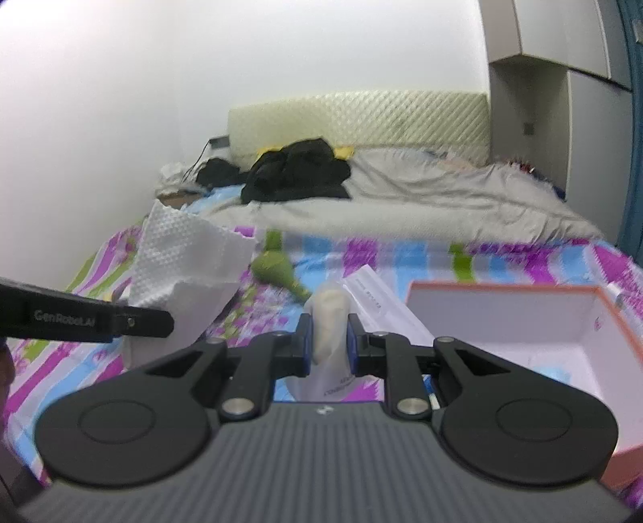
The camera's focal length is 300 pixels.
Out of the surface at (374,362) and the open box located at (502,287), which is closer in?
The surface at (374,362)

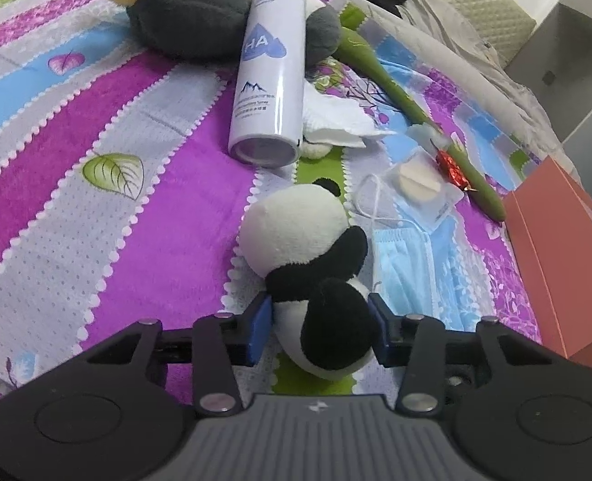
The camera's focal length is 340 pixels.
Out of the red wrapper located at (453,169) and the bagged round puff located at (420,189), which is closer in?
The bagged round puff

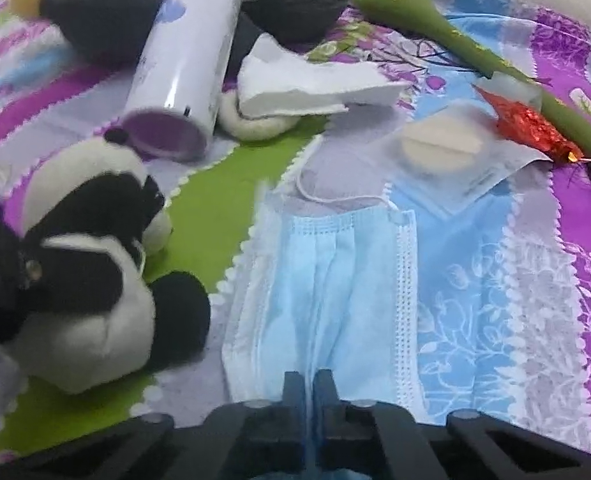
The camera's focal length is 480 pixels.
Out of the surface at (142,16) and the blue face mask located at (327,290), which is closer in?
The blue face mask located at (327,290)

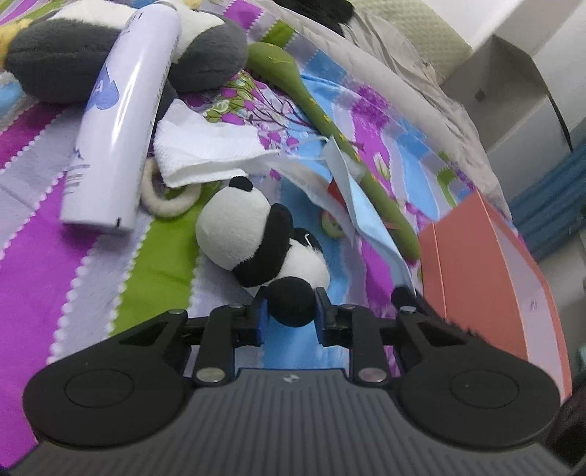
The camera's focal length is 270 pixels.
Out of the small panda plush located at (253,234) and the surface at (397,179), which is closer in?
The small panda plush located at (253,234)

